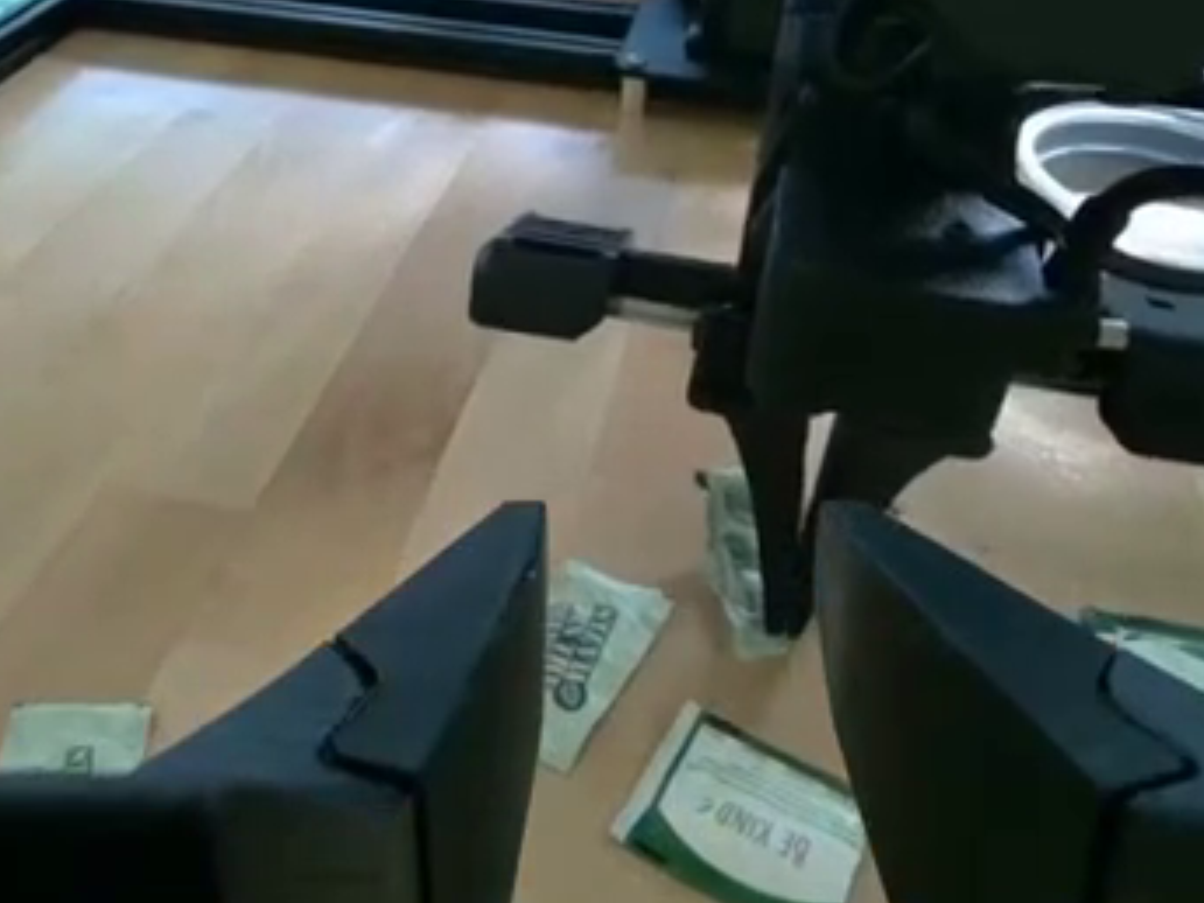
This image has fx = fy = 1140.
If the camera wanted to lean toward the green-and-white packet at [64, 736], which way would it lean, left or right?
left
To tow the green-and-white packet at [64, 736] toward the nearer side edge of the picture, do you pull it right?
no
